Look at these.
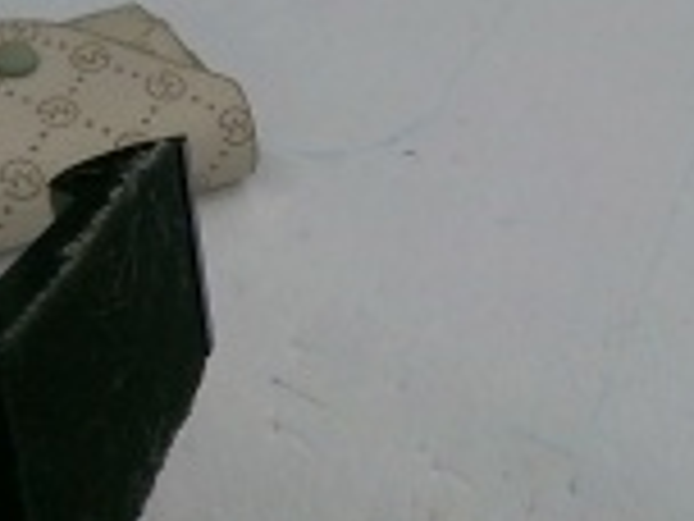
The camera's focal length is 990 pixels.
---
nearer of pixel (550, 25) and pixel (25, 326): Pixel (25, 326).
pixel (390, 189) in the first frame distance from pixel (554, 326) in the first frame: 2 inches.
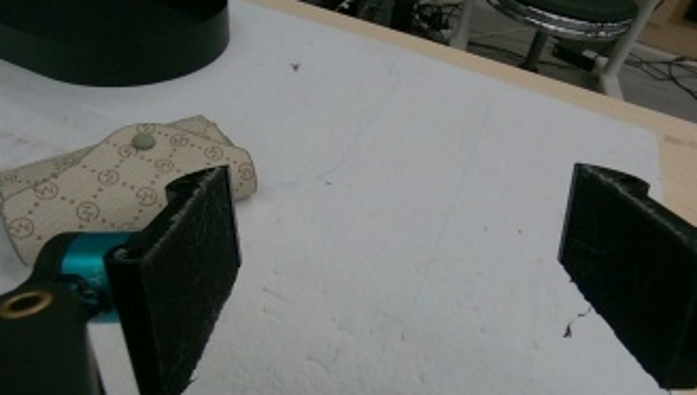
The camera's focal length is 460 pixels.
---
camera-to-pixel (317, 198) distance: 10 inches.
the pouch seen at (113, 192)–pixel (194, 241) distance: 5 inches.
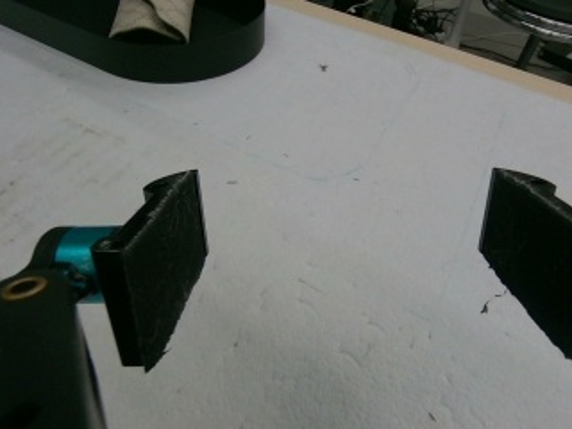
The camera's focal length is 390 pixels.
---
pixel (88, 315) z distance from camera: 7 inches.
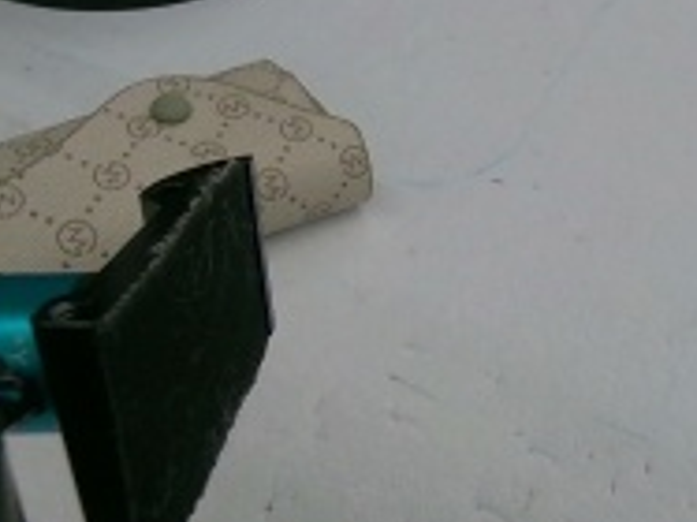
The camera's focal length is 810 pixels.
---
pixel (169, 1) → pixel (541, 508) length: 9 inches.
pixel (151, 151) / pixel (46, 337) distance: 6 inches.
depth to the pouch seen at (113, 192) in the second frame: 8 inches.
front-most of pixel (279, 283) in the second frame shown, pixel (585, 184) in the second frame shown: Pixel (585, 184) in the second frame shown.
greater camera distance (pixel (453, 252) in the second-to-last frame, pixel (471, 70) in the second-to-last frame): Pixel (471, 70) in the second-to-last frame.
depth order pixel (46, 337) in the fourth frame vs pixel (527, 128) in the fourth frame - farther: Pixel (527, 128) in the fourth frame.
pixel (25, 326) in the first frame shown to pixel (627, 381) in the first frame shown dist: 7 inches.
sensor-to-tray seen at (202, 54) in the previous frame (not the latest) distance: 11 inches.
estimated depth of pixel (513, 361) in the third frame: 7 inches.
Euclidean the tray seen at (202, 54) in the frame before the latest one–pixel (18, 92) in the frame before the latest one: 5 inches.
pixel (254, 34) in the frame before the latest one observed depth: 12 inches.
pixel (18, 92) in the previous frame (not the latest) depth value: 11 inches.
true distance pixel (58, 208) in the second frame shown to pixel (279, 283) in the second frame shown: 4 inches.
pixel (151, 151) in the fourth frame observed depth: 9 inches.
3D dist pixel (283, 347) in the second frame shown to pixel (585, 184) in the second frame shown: 5 inches.
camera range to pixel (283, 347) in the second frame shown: 8 inches.
